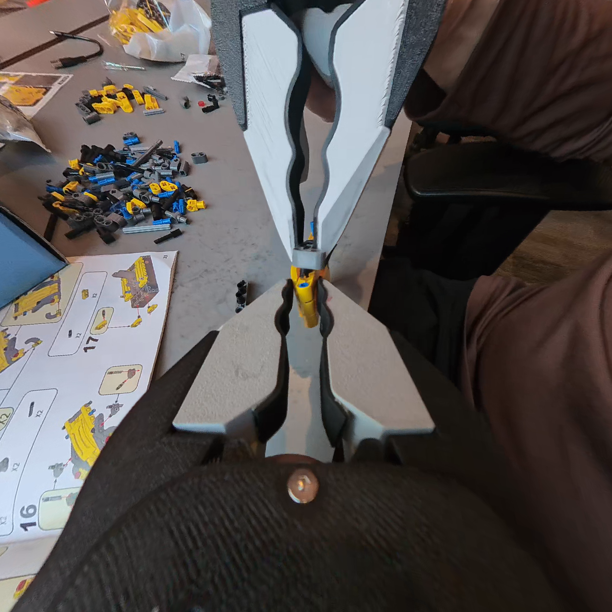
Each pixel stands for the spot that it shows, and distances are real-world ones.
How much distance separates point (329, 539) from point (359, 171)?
11.8 centimetres

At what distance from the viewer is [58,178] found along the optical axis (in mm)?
260

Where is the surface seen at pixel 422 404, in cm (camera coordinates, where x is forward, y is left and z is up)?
(6.9, -3.1, -2.7)

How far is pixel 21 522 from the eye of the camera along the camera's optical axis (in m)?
0.126

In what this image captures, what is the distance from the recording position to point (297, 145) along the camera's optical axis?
0.115 m

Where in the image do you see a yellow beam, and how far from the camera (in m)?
(306,304), 0.130 m

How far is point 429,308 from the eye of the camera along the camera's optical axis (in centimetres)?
27.3

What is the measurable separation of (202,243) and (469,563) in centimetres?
23.8

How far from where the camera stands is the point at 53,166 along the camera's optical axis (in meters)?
0.269

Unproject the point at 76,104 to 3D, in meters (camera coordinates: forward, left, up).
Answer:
(0.315, 0.281, 0.247)

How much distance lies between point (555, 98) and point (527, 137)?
0.033 m

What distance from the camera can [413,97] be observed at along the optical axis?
0.722 ft

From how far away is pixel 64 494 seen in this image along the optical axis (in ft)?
0.424

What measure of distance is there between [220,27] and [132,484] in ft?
0.535

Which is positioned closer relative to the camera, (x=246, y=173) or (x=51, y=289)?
(x=51, y=289)

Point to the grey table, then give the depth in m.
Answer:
(231, 238), 0.228 m

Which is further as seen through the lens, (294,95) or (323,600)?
(294,95)

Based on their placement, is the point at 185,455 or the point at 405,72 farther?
the point at 405,72

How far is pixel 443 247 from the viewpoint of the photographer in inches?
31.64
